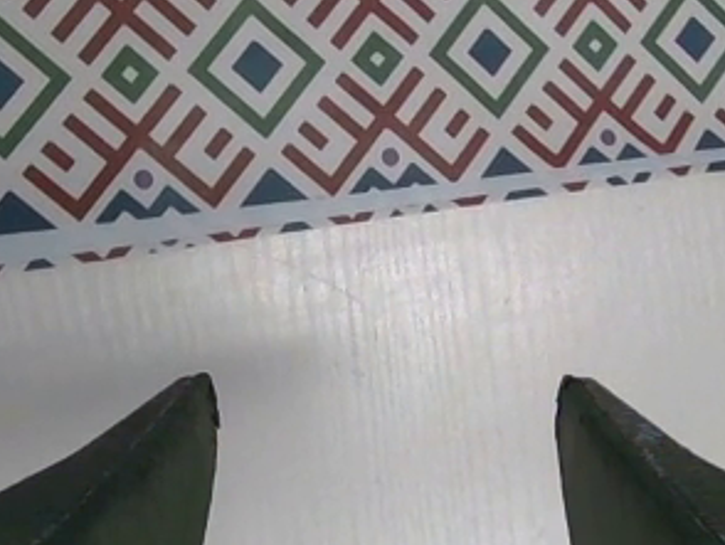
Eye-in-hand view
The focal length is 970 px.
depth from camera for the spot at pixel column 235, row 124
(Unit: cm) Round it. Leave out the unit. 24
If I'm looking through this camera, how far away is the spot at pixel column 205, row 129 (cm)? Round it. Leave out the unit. 24
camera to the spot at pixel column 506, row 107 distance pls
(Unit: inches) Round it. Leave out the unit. 10
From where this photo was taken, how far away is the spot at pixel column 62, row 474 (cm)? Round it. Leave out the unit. 10
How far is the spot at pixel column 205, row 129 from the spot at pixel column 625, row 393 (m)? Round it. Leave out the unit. 0.13
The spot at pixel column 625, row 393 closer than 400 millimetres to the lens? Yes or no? yes
